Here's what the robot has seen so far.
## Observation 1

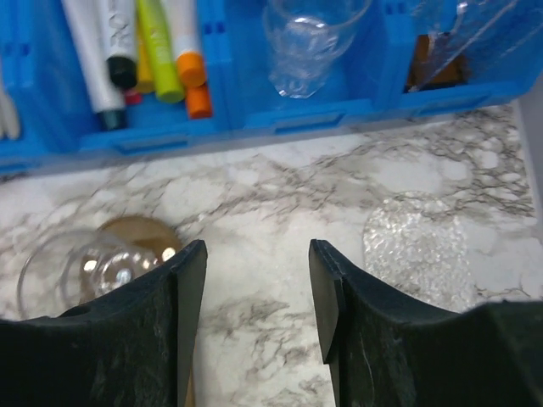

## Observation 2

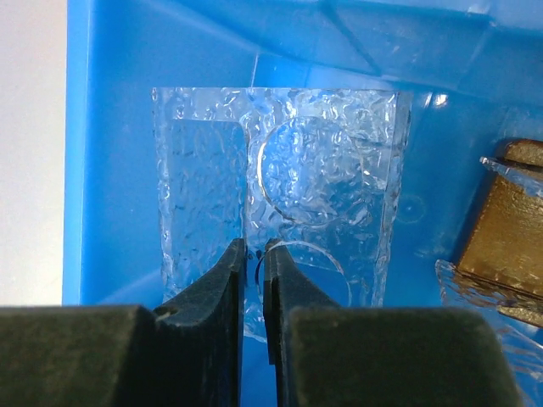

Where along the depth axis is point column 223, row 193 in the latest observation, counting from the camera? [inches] around 5.8 inches
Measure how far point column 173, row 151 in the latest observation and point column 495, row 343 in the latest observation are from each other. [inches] around 4.9 inches
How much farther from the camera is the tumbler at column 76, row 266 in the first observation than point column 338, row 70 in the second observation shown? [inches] 6.4 inches
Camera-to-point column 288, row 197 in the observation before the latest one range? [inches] around 14.3 inches
